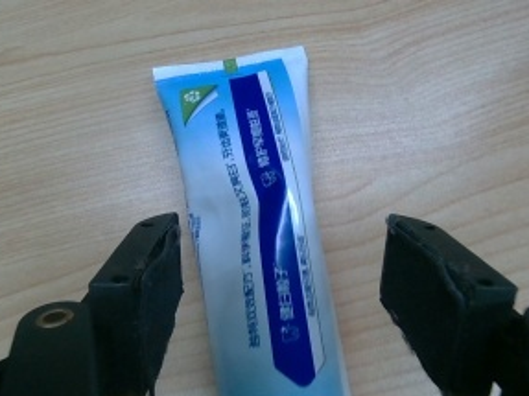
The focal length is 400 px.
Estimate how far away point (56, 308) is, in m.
0.069
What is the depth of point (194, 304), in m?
0.146
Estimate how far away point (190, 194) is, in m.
0.140
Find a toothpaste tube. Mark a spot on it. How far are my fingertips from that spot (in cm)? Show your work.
Where the fingertips would meet: at (279, 247), depth ≈ 11.4 cm
Toothpaste tube: at (235, 100), depth ≈ 14.0 cm
Ahead = object depth − fingertip depth = 14.0 − 11.4 = 2.6 cm
Right of the fingertips ≈ -1.3 cm
Down from the fingertips ≈ -5.0 cm
Distance = √(ahead² + right² + down²) = √(2.6² + (-1.3)² + (-5.0)²) = 5.8 cm
